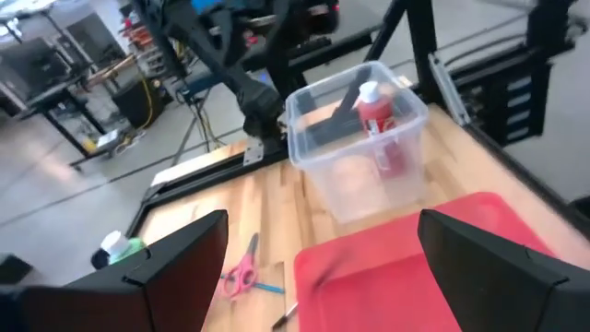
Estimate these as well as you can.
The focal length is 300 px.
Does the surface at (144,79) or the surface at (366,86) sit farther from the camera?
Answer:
surface at (144,79)
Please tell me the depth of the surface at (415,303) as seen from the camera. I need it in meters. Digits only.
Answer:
0.35
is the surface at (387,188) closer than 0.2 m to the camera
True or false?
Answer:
false
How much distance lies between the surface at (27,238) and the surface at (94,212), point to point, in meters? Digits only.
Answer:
0.84
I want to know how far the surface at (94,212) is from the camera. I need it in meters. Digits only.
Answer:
2.91
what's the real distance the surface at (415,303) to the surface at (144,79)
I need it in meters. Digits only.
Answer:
4.70
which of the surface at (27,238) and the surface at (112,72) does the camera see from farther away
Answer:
surface at (112,72)
